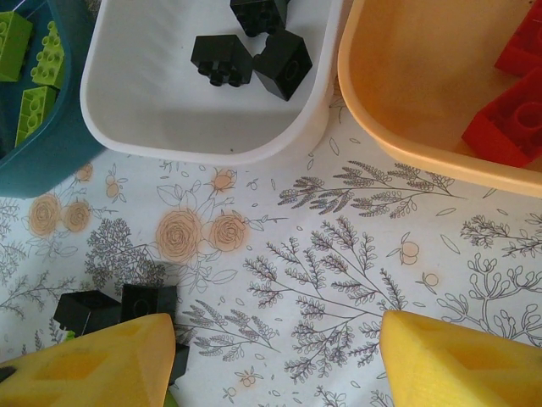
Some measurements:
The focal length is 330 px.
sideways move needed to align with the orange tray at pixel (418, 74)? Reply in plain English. 9.1 cm to the right to line up with the orange tray at pixel (418, 74).
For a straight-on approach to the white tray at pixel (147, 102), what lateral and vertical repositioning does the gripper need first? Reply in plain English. Needs 10.0 cm to the left and 3.4 cm up to point at the white tray at pixel (147, 102).
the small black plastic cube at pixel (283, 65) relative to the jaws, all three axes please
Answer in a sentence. Move 0.6 cm to the right, 6.2 cm up and 15.2 cm forward.
